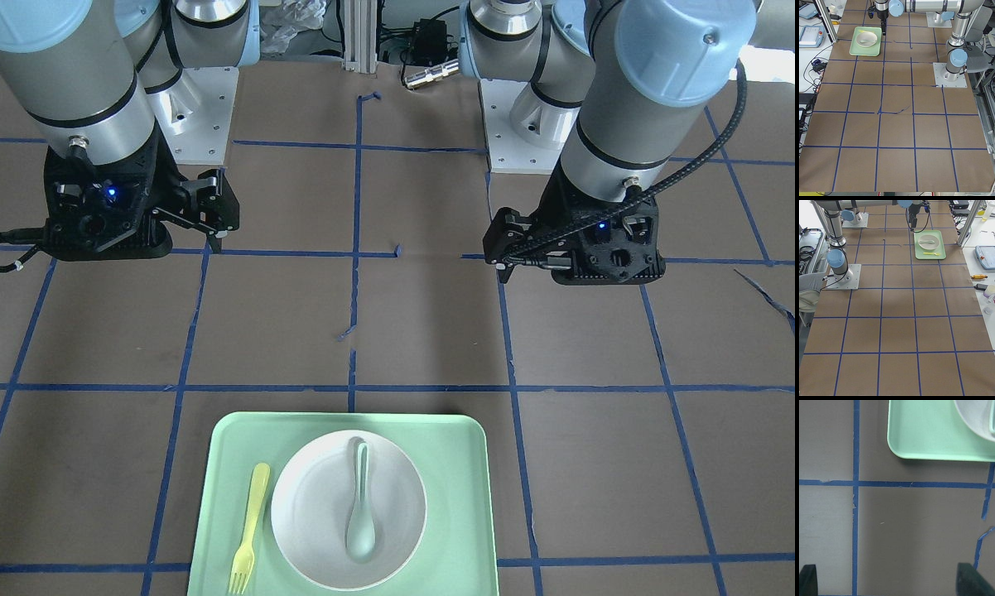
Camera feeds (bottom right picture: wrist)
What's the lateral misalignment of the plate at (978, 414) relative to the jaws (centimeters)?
Right 16.2 cm.
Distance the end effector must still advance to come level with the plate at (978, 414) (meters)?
0.264 m.
